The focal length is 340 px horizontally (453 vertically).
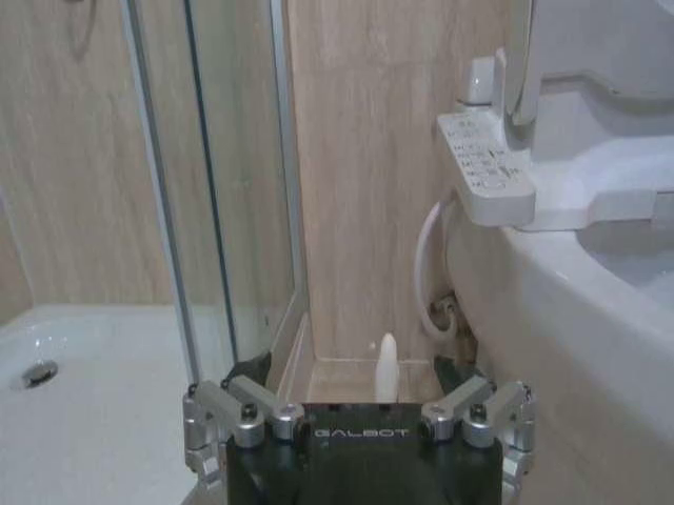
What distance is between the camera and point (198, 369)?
506mm

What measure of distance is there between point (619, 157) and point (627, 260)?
10.6 cm

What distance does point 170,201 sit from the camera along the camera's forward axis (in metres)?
0.44

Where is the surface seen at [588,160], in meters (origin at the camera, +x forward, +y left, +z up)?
(0.465, -0.343, 0.100)

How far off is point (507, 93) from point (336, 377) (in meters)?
0.62

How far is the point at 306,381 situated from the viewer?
0.86 meters

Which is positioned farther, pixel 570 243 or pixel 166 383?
pixel 166 383

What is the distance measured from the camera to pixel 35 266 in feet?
3.36

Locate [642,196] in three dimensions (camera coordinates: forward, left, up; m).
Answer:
(0.390, -0.352, 0.053)

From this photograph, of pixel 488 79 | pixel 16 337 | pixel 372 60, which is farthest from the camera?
pixel 16 337

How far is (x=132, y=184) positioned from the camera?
0.91 metres

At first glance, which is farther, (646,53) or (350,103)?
(350,103)

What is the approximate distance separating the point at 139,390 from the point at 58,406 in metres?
0.16

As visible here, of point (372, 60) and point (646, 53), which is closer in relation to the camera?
point (646, 53)

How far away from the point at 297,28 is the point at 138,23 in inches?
17.82

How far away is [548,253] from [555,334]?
2.82 inches

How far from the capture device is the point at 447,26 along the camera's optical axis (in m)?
0.73

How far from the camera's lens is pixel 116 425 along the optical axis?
0.70 meters

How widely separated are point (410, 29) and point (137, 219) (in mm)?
784

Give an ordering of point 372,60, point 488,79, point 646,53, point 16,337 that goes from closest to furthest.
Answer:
1. point 646,53
2. point 488,79
3. point 372,60
4. point 16,337

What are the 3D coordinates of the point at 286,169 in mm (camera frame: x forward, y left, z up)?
(837, 124, 160)

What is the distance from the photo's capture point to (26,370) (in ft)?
2.79

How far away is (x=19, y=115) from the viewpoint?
0.92 m
